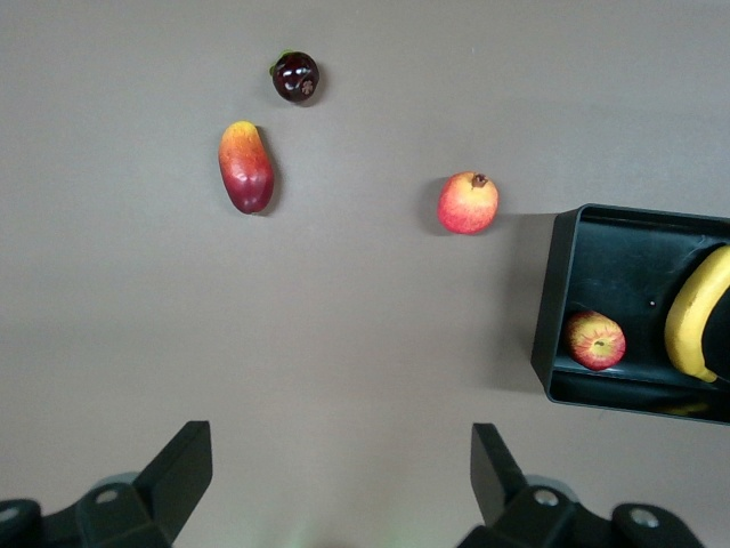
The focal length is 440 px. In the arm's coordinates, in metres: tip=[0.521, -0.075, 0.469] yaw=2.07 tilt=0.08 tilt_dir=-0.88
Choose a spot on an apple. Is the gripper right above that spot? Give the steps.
Apple: pixel (470, 196)
Where the gripper would land: (386, 288)
Error right in the picture ≈ 0.106 m
Error up in the picture ≈ 0.120 m
Picture right, in the arm's axes = (cos(yaw), sin(yaw)) = (cos(2.07), sin(2.07)) = (-0.479, 0.878)
Picture up, in the arm's axes = (-sin(yaw), cos(yaw)) = (-0.878, -0.479)
Move = error right * picture right + error up * picture up = 0.106 * (-0.479, 0.878) + 0.120 * (-0.878, -0.479) = (-0.156, 0.036) m
New position = tip + move = (0.521, -0.075) + (-0.156, 0.036) = (0.365, -0.039) m
Length of the move = sqrt((-0.156)^2 + 0.036^2) = 0.160 m
Lined up (within 0.02 m)? 0.160 >= 0.02, so no
